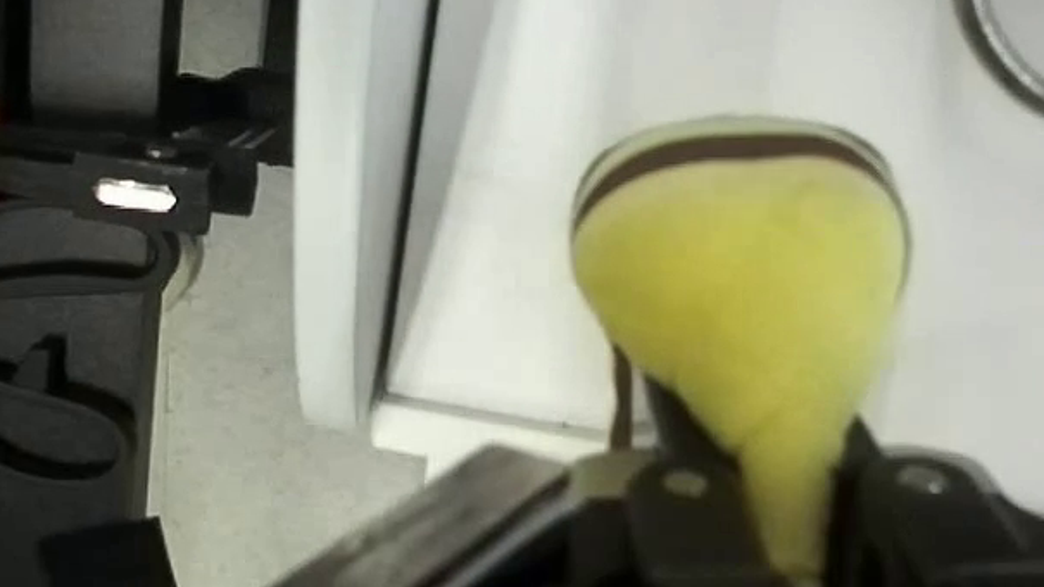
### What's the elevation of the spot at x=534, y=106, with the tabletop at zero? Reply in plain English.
The spot at x=534, y=106 is 0.0 centimetres above the tabletop.

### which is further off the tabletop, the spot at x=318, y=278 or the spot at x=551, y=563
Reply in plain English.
Of the spot at x=318, y=278 and the spot at x=551, y=563, the spot at x=551, y=563 is higher.

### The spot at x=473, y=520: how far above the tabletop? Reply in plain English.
Relative to the tabletop, the height of the spot at x=473, y=520 is 9.6 centimetres.

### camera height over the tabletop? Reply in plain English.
The lens's height over the tabletop is 20.0 centimetres.

